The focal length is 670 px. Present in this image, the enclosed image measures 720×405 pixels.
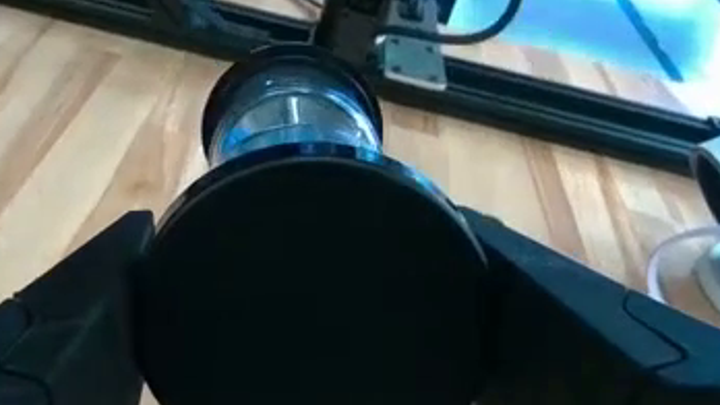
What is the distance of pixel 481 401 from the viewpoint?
99 millimetres

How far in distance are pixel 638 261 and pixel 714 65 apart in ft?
9.149

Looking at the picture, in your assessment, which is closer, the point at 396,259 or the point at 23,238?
the point at 396,259

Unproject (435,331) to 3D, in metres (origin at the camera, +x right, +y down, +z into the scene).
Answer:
(0.009, 0.016, 0.089)

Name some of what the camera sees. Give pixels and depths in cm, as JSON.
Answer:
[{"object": "black round disc", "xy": [311, 304], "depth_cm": 8.5}]

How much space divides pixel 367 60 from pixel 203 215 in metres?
0.496

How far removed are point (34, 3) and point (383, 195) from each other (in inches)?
21.45

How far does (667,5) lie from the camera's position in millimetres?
3363

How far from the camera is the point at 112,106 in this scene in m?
0.455

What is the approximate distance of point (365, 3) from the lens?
51.1cm

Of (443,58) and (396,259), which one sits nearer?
(396,259)

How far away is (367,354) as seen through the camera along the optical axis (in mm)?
88

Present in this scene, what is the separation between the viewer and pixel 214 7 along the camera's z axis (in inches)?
22.54

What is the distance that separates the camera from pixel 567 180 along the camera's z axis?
53.5 cm

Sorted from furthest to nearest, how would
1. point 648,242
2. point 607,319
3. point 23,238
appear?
point 648,242
point 23,238
point 607,319

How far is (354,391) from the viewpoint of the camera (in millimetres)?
89

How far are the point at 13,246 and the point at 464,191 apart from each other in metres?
0.298

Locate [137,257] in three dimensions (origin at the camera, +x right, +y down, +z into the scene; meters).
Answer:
(-0.029, 0.007, 0.085)
